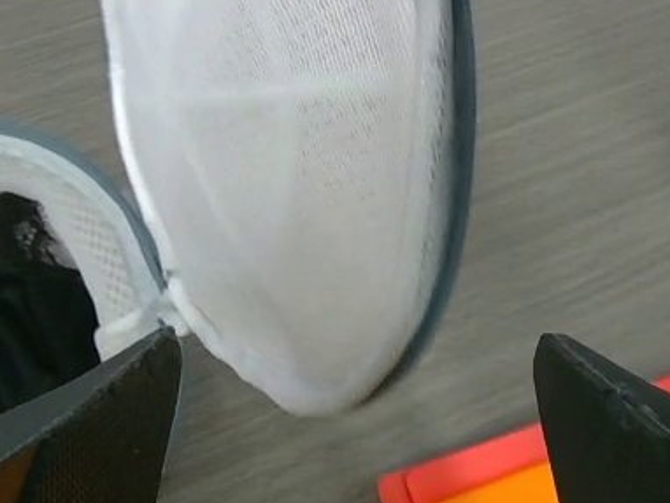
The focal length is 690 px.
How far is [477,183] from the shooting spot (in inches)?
14.44

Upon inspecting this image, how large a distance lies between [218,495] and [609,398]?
229 mm

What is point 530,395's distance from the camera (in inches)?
12.41

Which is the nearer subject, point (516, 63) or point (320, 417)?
point (320, 417)

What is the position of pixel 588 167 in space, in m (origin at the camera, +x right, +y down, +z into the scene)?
(0.139, -0.046, 0.370)

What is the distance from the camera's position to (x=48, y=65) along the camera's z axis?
40.3 centimetres

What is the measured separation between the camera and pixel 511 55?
15.94 inches

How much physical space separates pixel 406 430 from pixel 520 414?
5.4 centimetres

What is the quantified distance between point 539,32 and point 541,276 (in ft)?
0.534

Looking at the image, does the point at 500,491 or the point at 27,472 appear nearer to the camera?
the point at 27,472

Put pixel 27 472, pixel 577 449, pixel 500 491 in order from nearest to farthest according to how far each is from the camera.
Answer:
pixel 27 472 → pixel 577 449 → pixel 500 491

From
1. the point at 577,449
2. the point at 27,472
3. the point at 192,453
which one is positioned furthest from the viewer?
the point at 192,453

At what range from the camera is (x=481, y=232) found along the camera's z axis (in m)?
0.353

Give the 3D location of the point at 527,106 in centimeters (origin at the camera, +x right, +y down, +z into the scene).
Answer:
(11.0, -8.3, 38.9)

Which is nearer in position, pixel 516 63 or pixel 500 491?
pixel 500 491

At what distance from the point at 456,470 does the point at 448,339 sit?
0.070 metres

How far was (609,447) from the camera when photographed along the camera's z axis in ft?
0.344

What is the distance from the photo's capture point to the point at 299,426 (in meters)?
0.311

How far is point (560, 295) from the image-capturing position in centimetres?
33.7

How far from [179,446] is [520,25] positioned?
308 millimetres

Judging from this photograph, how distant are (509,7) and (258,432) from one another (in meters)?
0.293

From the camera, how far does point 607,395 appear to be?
107 mm

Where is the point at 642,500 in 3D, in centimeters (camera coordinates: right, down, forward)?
(4.3, 3.5, 9.3)
